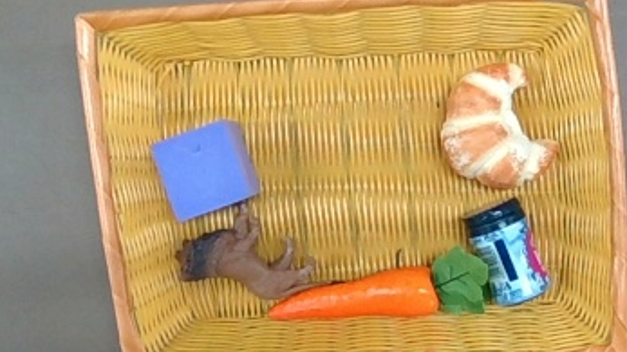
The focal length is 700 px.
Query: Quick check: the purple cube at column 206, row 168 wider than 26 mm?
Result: Yes
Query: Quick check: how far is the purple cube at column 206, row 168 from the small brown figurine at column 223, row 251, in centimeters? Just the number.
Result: 7.3
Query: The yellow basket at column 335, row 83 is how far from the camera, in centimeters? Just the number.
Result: 57.0
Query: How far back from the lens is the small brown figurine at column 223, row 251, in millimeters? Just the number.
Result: 554
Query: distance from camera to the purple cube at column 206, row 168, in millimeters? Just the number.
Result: 517
